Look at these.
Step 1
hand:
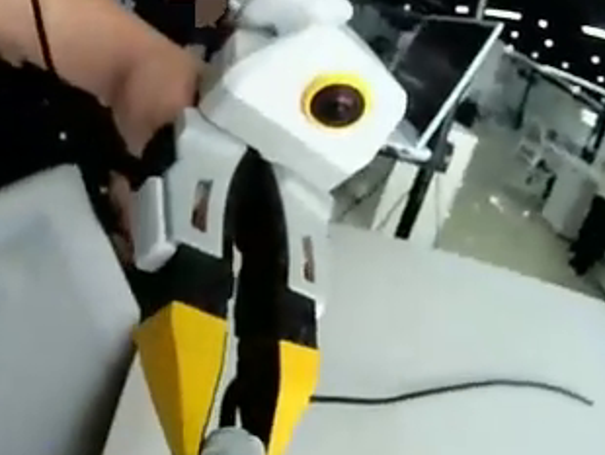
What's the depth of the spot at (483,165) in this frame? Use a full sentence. From where the picture was taken, the spot at (483,165) is about 439.5cm away.
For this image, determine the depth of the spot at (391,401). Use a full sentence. Along the camera's viewing axis, the spot at (391,401) is 36.9cm out.
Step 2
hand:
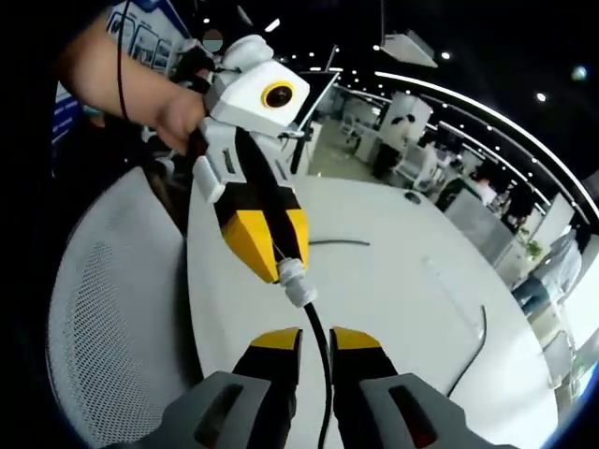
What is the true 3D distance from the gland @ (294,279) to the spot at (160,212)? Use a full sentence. Measured point to point, the gland @ (294,279) and the spot at (160,212) are 29.2cm apart.
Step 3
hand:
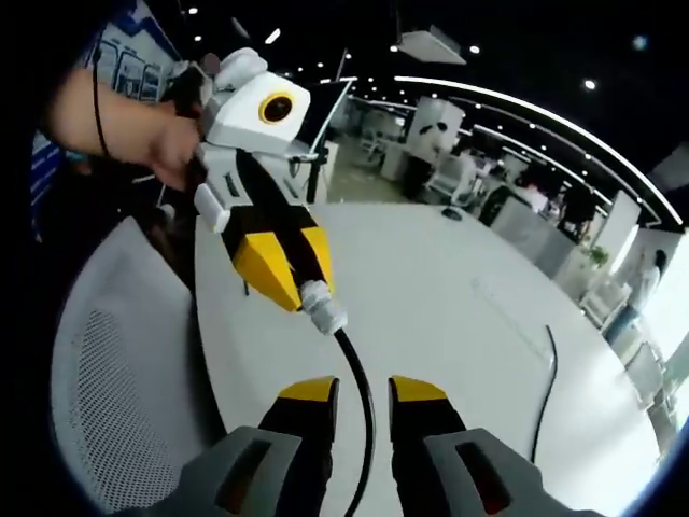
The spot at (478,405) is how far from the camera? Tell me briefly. From the lens, the spot at (478,405) is about 26.1cm away.
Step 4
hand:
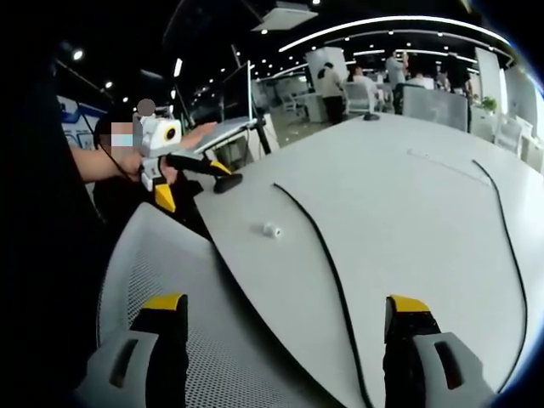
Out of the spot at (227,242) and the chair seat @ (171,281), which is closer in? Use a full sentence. The nearer to the camera, of the spot at (227,242) and the chair seat @ (171,281), is the chair seat @ (171,281).
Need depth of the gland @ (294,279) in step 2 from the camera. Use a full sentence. The z-distance from the camera to the gland @ (294,279) in step 2 is 11.6cm.
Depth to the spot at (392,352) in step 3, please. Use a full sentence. The estimated depth of the spot at (392,352) in step 3 from the camera is 31.7cm.
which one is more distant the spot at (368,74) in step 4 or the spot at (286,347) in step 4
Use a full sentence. Comparing how far the spot at (368,74) in step 4 and the spot at (286,347) in step 4 are from the camera, the farther is the spot at (368,74) in step 4.
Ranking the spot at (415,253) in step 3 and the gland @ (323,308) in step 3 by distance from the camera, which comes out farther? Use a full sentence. Out of the spot at (415,253) in step 3 and the gland @ (323,308) in step 3, the one further from the camera is the spot at (415,253) in step 3.
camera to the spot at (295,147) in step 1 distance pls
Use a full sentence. Seen from the camera, the spot at (295,147) in step 1 lies at a depth of 16.7cm.
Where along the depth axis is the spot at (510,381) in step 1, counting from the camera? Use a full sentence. The spot at (510,381) in step 1 has a depth from the camera of 44.5cm.
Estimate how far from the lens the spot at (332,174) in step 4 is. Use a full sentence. From where the picture was taken, the spot at (332,174) in step 4 is about 44.0cm away.
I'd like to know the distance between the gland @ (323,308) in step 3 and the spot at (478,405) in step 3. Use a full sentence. A string stretched from the gland @ (323,308) in step 3 to the spot at (478,405) in step 3 would measure 31.5cm.
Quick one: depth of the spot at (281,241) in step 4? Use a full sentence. The estimated depth of the spot at (281,241) in step 4 from the camera is 30.8cm.
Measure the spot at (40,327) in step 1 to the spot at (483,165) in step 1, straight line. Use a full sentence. Taking depth into account, the spot at (40,327) in step 1 and the spot at (483,165) in step 1 are 479.9cm apart.
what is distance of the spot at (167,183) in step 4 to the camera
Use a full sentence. Looking through the camera, the spot at (167,183) in step 4 is about 25.3cm away.
